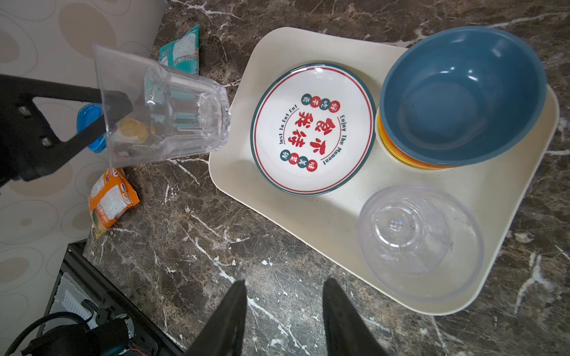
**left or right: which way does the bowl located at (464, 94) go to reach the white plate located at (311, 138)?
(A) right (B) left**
(B) left

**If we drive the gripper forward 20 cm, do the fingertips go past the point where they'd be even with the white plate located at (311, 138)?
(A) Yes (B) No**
(B) No

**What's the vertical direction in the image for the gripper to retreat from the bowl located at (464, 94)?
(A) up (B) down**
(B) down

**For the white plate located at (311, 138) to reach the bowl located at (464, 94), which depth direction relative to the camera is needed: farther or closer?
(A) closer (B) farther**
(A) closer

